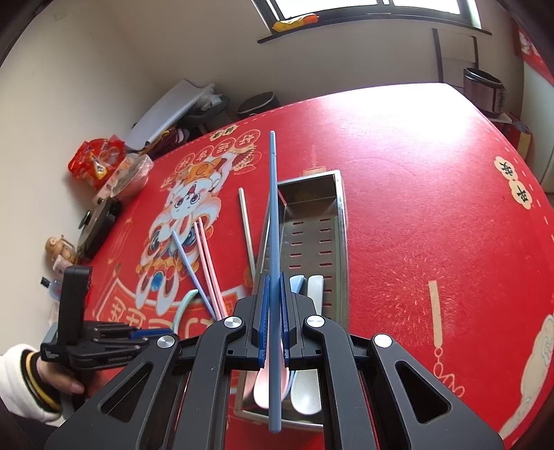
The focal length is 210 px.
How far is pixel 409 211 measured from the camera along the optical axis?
8.95 inches

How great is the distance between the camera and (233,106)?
1.202 meters

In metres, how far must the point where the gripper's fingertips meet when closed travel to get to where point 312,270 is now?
0.121

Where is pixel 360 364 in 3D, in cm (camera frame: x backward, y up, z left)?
(-6.3, -5.0, -3.2)

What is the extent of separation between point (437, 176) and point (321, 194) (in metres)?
0.180

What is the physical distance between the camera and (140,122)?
904 mm

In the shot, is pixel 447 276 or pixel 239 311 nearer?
pixel 239 311

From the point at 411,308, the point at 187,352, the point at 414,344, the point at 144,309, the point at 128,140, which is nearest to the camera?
the point at 187,352

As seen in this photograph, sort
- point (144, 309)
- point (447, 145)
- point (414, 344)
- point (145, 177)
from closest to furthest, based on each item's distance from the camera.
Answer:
point (414, 344), point (447, 145), point (144, 309), point (145, 177)

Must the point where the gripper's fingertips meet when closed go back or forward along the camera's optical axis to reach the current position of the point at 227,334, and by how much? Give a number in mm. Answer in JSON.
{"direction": "back", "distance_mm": 58}

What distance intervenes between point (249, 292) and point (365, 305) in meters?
0.139

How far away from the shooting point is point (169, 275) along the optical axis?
335 mm

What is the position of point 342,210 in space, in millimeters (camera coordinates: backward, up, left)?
(-221, 21, -74)

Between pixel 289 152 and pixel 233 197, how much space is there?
0.450 feet

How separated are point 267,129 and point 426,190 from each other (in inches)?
15.26

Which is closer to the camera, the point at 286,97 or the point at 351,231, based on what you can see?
the point at 351,231

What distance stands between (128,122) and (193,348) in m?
1.333

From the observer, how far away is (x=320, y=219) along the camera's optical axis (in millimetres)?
276

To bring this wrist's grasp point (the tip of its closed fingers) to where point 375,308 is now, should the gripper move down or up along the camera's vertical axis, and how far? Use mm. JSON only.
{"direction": "down", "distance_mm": 43}

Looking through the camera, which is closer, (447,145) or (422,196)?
(422,196)

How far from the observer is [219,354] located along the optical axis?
0.201 feet

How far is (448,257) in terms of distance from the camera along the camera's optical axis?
0.577 ft

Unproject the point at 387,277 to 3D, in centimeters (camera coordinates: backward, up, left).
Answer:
(-19.9, -5.0, -12.1)

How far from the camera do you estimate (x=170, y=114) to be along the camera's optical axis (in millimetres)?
942

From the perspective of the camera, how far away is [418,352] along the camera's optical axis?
143 millimetres

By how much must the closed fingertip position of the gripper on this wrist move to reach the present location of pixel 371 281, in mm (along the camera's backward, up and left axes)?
(-77, -18, -103)

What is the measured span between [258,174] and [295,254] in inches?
7.54
